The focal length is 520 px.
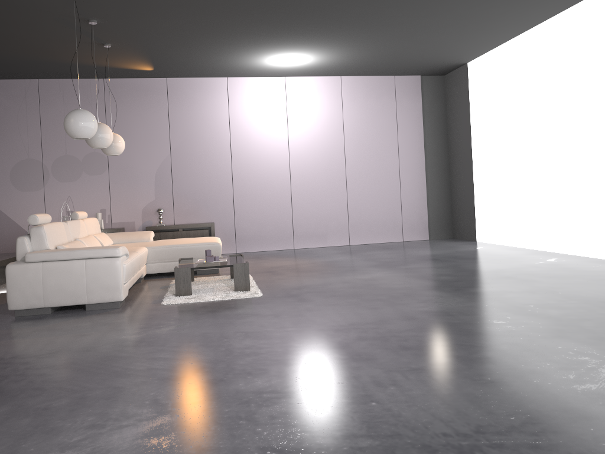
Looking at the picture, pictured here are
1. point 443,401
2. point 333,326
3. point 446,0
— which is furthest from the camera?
point 446,0

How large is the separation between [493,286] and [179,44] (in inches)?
195

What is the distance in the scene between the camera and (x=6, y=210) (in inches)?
326

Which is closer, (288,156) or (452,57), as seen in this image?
(452,57)

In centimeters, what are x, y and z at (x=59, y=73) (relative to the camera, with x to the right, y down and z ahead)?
(-375, -197, 806)

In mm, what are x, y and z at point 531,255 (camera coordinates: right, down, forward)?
(2924, 689, 6684)

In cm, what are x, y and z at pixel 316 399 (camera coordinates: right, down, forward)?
(6, 86, 226)

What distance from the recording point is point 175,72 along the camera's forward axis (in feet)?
27.5

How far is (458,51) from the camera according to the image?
8.00 m

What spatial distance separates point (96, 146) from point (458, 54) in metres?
5.55

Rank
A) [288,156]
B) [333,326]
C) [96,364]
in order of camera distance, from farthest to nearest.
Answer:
[288,156] > [333,326] > [96,364]

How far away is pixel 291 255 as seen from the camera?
8.19 m

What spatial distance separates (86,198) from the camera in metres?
8.49

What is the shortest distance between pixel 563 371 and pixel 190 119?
7.40 meters

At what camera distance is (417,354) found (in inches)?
111

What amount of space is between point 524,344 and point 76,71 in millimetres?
7506

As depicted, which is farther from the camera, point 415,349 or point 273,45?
point 273,45

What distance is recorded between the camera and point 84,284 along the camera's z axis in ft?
14.7

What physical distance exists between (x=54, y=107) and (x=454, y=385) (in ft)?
26.3

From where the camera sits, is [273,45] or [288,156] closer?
[273,45]

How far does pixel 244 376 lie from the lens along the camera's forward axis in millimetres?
2602

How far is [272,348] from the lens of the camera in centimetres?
308

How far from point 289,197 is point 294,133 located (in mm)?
1115
